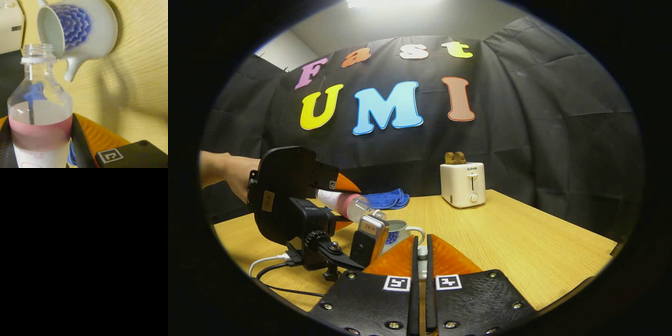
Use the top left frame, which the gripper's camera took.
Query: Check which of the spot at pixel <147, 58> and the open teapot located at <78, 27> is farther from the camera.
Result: spot at pixel <147, 58>
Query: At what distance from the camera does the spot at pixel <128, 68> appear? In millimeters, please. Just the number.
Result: 160
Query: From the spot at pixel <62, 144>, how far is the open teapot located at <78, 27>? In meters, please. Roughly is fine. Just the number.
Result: 0.12
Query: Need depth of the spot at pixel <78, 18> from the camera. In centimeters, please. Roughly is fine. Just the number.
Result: 11
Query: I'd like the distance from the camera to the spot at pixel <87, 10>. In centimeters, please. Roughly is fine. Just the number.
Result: 11
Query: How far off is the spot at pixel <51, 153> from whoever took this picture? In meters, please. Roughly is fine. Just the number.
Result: 0.12
